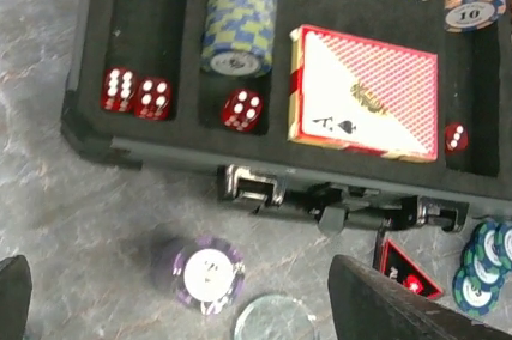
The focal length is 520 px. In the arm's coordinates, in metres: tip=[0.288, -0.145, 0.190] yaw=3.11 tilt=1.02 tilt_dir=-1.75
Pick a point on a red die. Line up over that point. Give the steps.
Red die: pixel (242, 108)
Going straight down, the gripper lands at: (114, 268)
Offset right in the picture ≈ 0.063 m
Offset up in the picture ≈ 0.088 m
Picture right, in the arm's axes = (cos(yaw), sin(yaw)) = (cos(3.11), sin(3.11)) = (-1.000, 0.032)
Picture up, in the arm's axes = (-sin(yaw), cos(yaw)) = (-0.032, -1.000)
Move = offset right · picture right + offset up · picture up = 0.063 · (-1.000, 0.032) + 0.088 · (-0.032, -1.000) = (-0.066, -0.086) m
New position = tip + move = (0.288, -0.145) + (-0.066, -0.086) = (0.222, -0.231) m
Length of the move = √((-0.066)² + (-0.086)²) = 0.108 m
Lined up already (within 0.02 m)? 0.108 ≥ 0.02, so no
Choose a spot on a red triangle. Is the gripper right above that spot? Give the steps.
Red triangle: pixel (398, 266)
Going straight down, the gripper lands at: (114, 268)
Offset right in the picture ≈ 0.198 m
Offset up in the picture ≈ 0.000 m
Picture right, in the arm's axes = (cos(yaw), sin(yaw)) = (cos(3.11), sin(3.11)) = (-1.000, 0.032)
Picture up, in the arm's axes = (-sin(yaw), cos(yaw)) = (-0.032, -1.000)
Move = offset right · picture right + offset up · picture up = 0.198 · (-1.000, 0.032) + 0.000 · (-0.032, -1.000) = (-0.198, 0.006) m
New position = tip + move = (0.288, -0.145) + (-0.198, 0.006) = (0.090, -0.139) m
Length of the move = √((-0.198)² + 0.006²) = 0.198 m
Lined up (within 0.02 m)? 0.198 ≥ 0.02, so no
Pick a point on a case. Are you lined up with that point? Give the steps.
Case: pixel (507, 89)
Going straight down, the gripper lands at: (114, 268)
Offset right in the picture ≈ 0.244 m
Offset up in the picture ≈ 0.113 m
Picture right, in the arm's axes = (cos(yaw), sin(yaw)) = (cos(3.11), sin(3.11)) = (-1.000, 0.032)
Picture up, in the arm's axes = (-sin(yaw), cos(yaw)) = (-0.032, -1.000)
Move = offset right · picture right + offset up · picture up = 0.244 · (-1.000, 0.032) + 0.113 · (-0.032, -1.000) = (-0.248, -0.105) m
New position = tip + move = (0.288, -0.145) + (-0.248, -0.105) = (0.040, -0.250) m
Length of the move = √((-0.248)² + (-0.105)²) = 0.269 m
Lined up (within 0.02 m)? 0.269 ≥ 0.02, so no
